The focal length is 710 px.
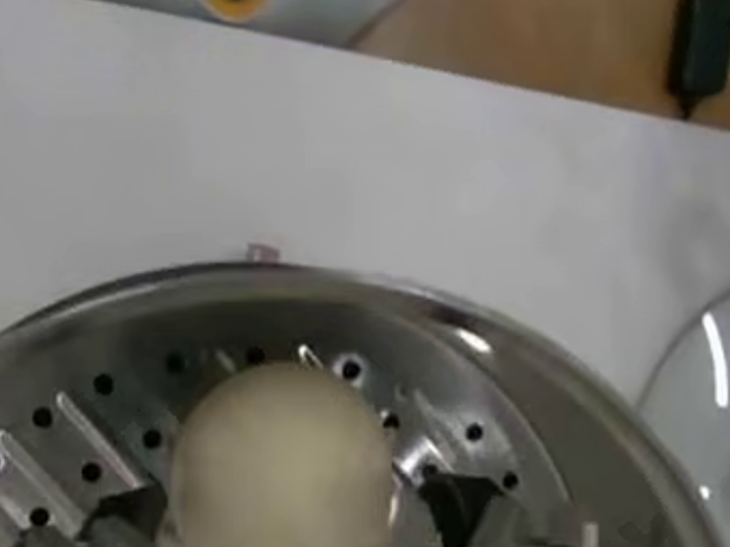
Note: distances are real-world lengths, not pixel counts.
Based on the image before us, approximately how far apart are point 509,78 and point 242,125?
938 millimetres

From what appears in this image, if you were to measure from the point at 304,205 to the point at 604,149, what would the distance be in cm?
18.6

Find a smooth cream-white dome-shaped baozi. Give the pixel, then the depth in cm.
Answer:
(283,461), 22.6 cm

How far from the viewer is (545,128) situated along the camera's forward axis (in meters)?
0.441

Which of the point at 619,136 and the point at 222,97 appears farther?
the point at 619,136

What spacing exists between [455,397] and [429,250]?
6.42 inches

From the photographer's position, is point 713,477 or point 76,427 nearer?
point 76,427

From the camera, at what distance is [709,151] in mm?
476

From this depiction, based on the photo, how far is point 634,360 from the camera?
45.9cm

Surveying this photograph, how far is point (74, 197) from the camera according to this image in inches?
14.04

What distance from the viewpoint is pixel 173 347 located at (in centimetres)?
23.1

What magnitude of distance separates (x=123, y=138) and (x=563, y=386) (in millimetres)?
263

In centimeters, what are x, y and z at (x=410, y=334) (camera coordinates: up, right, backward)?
(-2.2, 1.5, -25.6)

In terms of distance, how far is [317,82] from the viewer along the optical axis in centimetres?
39.6

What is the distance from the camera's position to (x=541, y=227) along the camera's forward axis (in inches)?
17.27

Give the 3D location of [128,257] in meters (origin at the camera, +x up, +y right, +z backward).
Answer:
(0.009, -0.127, -0.369)

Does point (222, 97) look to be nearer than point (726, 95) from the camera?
Yes

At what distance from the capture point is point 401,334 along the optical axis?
0.255 m
